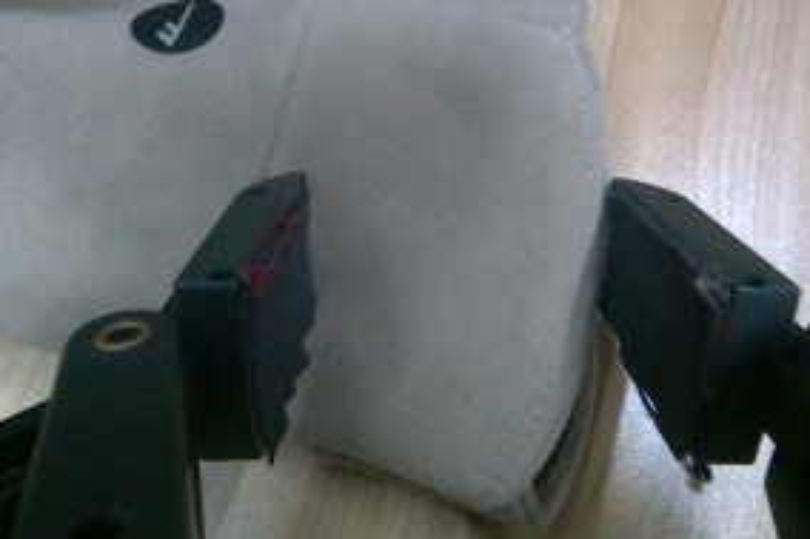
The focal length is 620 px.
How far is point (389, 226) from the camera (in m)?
0.102
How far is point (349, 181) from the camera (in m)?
0.105
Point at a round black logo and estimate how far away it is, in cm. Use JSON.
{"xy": [178, 27], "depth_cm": 12.3}
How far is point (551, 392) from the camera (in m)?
0.088
